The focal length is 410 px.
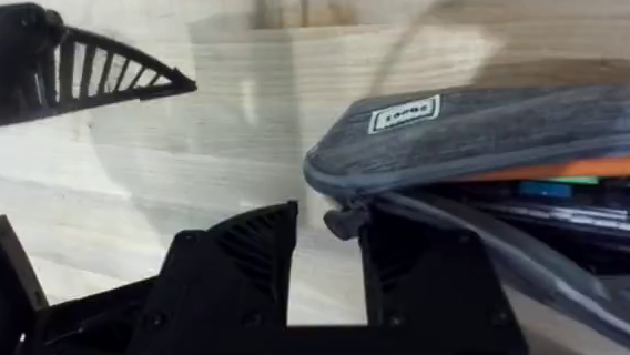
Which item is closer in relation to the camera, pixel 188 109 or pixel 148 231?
pixel 188 109

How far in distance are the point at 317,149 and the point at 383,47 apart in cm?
7.5

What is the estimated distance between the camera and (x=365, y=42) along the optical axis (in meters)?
0.247

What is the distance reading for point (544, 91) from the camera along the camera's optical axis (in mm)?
182

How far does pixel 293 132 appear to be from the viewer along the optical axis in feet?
0.931

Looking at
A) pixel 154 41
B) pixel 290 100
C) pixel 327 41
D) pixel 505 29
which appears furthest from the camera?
pixel 154 41

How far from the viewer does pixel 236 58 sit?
28.6cm

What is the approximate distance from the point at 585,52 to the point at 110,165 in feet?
1.193

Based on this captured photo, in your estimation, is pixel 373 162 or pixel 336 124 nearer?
pixel 373 162

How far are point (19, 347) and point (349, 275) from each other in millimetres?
194

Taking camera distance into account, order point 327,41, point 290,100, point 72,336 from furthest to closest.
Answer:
1. point 290,100
2. point 327,41
3. point 72,336

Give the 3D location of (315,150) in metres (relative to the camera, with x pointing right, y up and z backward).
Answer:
(0.000, 0.015, -0.229)

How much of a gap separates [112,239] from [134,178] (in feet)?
0.252

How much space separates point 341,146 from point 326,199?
7.5 cm

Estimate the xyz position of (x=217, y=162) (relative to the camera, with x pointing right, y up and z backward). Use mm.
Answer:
(-75, 12, -317)

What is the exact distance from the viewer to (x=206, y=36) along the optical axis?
291 millimetres

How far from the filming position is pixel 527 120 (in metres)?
0.166

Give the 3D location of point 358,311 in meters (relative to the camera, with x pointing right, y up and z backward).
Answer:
(0.033, -0.100, -0.302)

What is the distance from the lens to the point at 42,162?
40.4 centimetres

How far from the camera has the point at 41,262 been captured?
0.449m

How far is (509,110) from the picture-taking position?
0.177 meters

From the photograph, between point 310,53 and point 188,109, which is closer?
point 310,53

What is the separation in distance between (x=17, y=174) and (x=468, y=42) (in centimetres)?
44.9
